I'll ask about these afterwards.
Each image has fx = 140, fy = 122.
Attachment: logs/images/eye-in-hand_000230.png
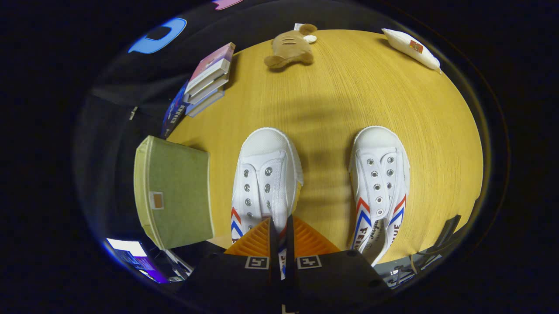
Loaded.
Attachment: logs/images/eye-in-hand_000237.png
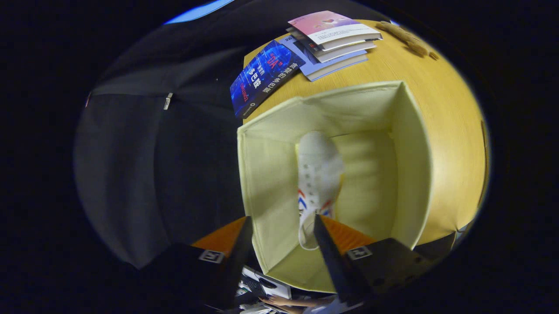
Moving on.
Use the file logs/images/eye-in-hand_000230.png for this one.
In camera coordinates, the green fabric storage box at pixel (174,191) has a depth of 23.1 centimeters.
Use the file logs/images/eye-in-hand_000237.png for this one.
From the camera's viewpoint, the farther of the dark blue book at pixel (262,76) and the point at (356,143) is the dark blue book at pixel (262,76).
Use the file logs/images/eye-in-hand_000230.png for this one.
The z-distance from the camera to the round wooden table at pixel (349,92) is 22.0 centimeters.
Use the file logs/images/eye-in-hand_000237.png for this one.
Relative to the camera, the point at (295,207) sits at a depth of 27.5 centimeters.
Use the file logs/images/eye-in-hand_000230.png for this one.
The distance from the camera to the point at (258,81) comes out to 31.8 centimeters.
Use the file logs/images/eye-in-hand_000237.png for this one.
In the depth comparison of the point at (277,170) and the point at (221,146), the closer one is the point at (277,170).
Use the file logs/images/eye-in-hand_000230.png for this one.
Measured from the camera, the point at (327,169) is 22.2 centimeters away.
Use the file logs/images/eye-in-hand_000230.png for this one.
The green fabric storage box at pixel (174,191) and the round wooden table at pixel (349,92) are 42.0 centimeters apart.
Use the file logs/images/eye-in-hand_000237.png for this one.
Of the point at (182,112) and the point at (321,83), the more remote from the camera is the point at (182,112).
